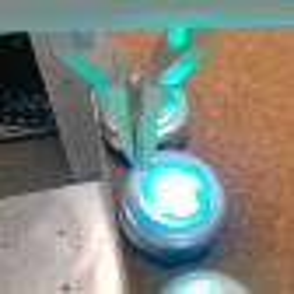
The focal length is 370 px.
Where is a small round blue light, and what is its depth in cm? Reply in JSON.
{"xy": [173, 194], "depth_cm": 21.9}
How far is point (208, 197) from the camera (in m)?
0.222
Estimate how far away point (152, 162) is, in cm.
23.3
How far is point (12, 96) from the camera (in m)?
2.012
